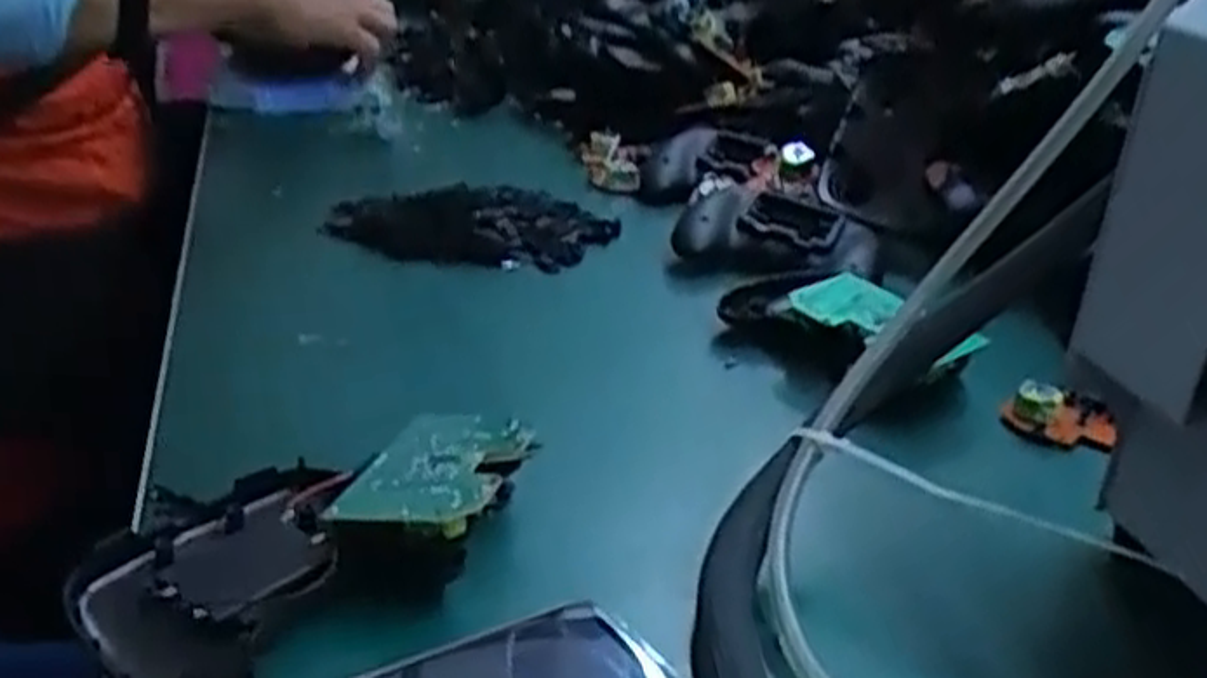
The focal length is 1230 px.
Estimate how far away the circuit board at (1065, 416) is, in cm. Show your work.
Endpoints: (1003, 403), (1116, 438)
Actual size ≈ 5.7 cm
Size in pixels = √((1116 − 1003)² + (438 − 403)²) = 118 px
Depth = focal length × actual size ÷ size in pixels = 1230 × 5.7 ÷ 118 = 59.4 cm
